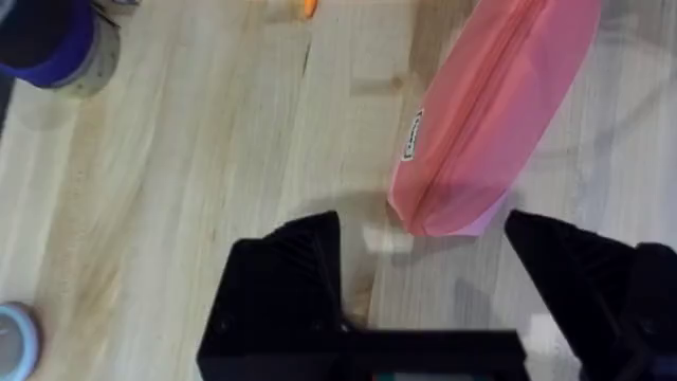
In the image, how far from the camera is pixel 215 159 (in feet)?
1.15

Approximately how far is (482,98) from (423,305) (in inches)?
6.37

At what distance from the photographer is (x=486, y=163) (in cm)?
24.0

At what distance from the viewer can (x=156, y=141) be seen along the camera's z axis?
36.4cm

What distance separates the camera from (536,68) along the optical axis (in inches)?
8.86

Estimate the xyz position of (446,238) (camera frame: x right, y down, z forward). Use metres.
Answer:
(0.088, 0.035, 0.303)

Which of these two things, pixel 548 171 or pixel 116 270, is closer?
pixel 548 171

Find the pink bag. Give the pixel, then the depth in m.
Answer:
(481, 116), 0.224 m

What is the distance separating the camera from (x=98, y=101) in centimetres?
38.3

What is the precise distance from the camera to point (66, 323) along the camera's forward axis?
359 millimetres

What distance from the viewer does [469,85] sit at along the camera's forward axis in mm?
227

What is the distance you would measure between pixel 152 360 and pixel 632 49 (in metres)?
0.46

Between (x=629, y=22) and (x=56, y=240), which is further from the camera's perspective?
(x=56, y=240)

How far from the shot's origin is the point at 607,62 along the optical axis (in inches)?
11.60

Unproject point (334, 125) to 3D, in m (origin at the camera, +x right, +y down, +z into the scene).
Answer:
(-0.001, -0.059, 0.331)

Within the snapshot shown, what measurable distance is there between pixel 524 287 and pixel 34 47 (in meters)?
0.44

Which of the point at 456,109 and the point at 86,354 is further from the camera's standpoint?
the point at 86,354

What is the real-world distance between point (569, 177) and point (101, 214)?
16.07 inches
